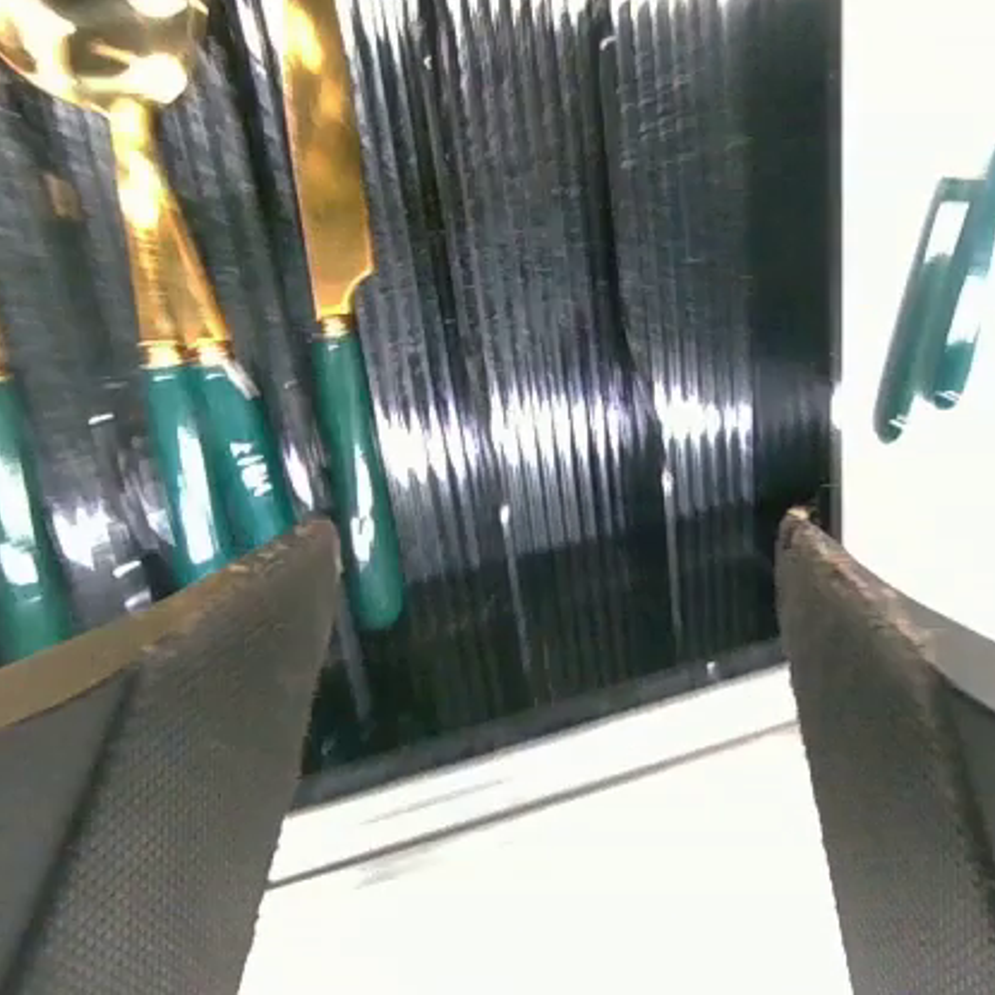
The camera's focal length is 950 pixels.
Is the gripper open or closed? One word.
Open

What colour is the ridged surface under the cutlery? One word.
Black

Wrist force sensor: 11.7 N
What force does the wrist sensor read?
11.7 N

From the wrist camera, does the spot at 315,133 show up left or right of the gripper? Answer in JSON.
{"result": "left"}

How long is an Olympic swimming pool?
50 metres

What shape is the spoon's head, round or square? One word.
Round

